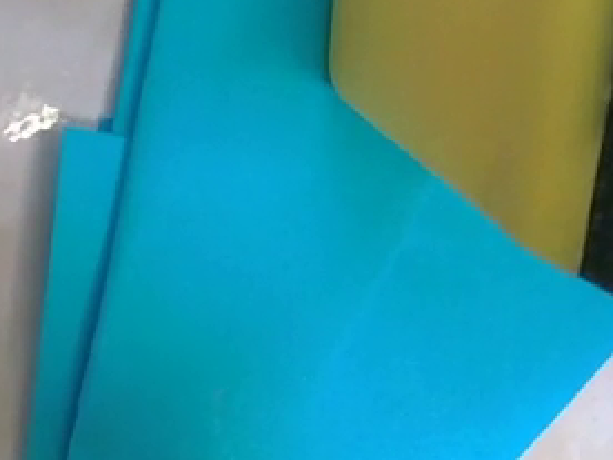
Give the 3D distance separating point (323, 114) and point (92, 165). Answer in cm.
The distance from point (323, 114) to point (92, 165) is 2.7 cm.
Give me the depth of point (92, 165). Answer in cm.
The distance from the camera to point (92, 165) is 8.1 cm.
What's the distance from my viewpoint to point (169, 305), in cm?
The camera depth at point (169, 305) is 8.7 cm.
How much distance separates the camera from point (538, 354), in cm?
Point (538, 354) has a depth from the camera of 11.7 cm.
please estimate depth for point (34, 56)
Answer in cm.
Point (34, 56) has a depth from the camera of 7.8 cm.
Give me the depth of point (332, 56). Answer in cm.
The camera sees point (332, 56) at a depth of 9.3 cm.
